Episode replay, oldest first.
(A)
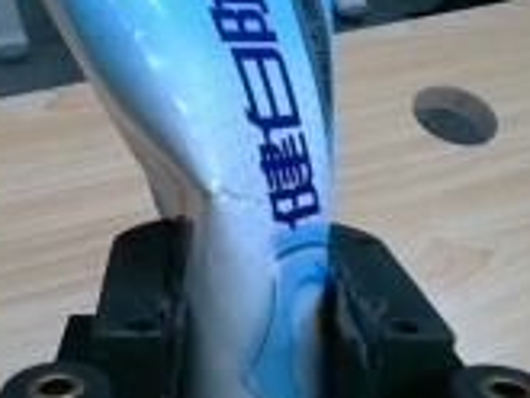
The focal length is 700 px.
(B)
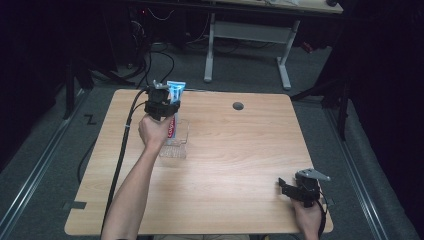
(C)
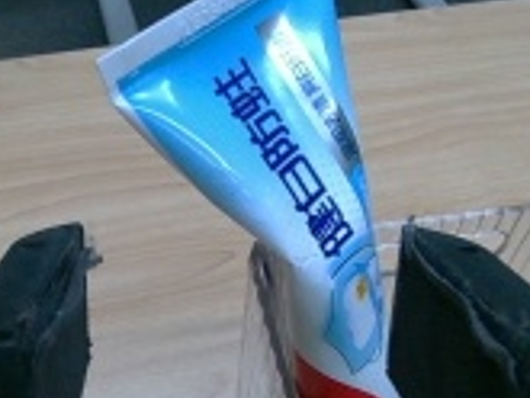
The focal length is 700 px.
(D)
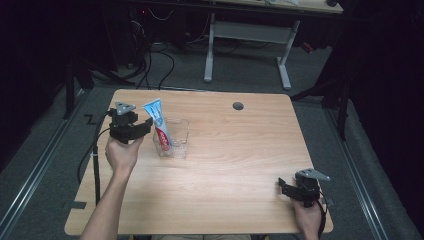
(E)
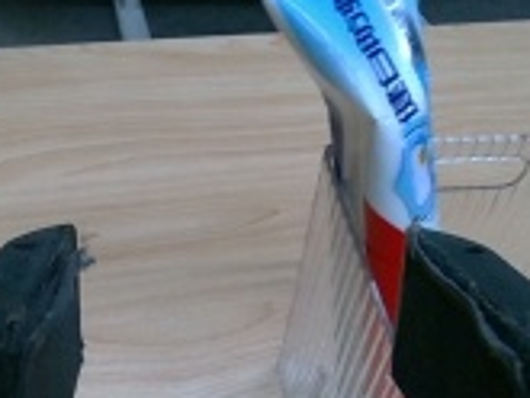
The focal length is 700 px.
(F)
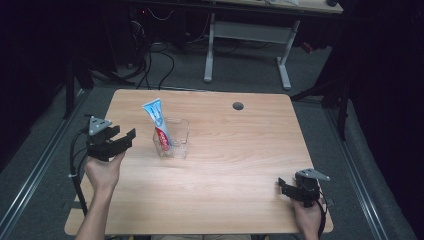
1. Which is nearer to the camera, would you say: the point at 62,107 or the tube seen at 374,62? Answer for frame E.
tube seen at 374,62
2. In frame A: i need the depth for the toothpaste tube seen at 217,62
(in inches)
3.6
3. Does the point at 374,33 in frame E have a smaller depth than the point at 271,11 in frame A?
No
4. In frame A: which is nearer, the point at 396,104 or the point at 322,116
point at 322,116
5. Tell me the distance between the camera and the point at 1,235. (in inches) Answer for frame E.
12.9
